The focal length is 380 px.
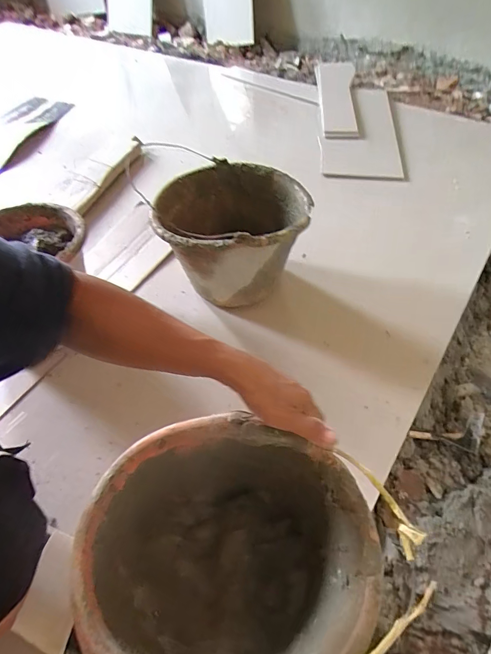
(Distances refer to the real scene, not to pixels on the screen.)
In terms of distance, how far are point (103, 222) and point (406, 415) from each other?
0.845m

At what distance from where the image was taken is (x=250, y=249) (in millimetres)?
636

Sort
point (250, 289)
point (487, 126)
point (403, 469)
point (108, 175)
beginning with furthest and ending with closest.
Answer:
point (487, 126), point (108, 175), point (250, 289), point (403, 469)

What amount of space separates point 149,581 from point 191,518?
95 millimetres

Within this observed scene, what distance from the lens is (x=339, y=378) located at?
681 millimetres

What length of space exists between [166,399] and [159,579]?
283 millimetres

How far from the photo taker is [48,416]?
649 mm

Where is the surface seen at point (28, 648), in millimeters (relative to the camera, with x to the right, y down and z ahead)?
(-255, 378, 447)

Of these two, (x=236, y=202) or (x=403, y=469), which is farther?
(x=236, y=202)

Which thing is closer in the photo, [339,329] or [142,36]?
[339,329]

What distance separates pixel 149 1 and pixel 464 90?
5.753 ft

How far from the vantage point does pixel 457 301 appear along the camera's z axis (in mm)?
788

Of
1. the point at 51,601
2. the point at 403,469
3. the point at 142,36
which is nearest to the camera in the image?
the point at 51,601

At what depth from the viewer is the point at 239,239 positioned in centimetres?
61.4

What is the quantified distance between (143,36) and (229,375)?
2528 mm

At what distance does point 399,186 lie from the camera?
3.494 ft

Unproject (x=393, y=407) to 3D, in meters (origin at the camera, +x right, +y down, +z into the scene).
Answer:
(0.256, 0.139, 0.654)

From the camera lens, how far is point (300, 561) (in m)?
0.496

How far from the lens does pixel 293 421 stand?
0.384 meters

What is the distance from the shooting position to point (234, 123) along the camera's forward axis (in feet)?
6.137

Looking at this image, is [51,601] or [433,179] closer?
[51,601]

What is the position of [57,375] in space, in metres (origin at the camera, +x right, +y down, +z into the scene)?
(-0.346, 0.089, 0.698)

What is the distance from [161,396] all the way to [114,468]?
25.4 centimetres
